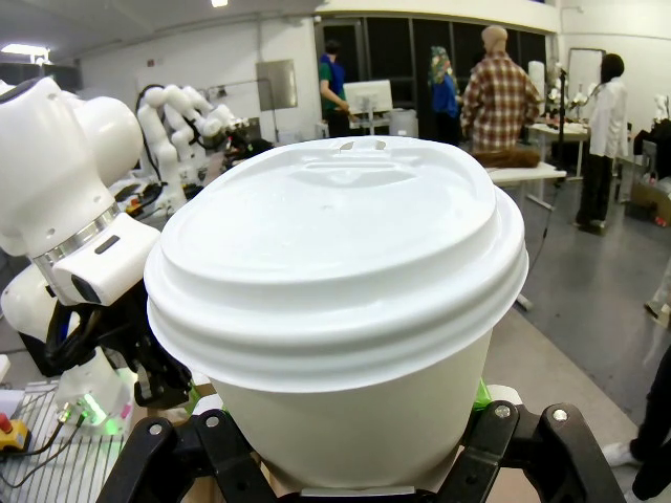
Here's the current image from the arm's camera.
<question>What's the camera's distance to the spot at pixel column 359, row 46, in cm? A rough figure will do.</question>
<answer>557 cm.</answer>
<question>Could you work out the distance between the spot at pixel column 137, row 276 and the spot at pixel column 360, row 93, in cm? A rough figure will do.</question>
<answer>492 cm.</answer>
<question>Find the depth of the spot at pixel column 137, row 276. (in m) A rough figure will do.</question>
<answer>0.24 m.</answer>
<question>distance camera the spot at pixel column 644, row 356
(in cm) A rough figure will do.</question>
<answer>158 cm.</answer>
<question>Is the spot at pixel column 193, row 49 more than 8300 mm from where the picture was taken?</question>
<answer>Nope.</answer>
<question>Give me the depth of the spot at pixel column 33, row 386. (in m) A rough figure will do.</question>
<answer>0.82 m.</answer>
